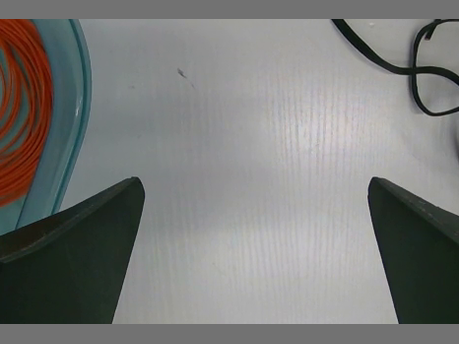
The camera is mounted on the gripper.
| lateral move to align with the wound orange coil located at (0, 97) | 16.0 centimetres left |
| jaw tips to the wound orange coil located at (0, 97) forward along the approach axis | 9.2 centimetres |
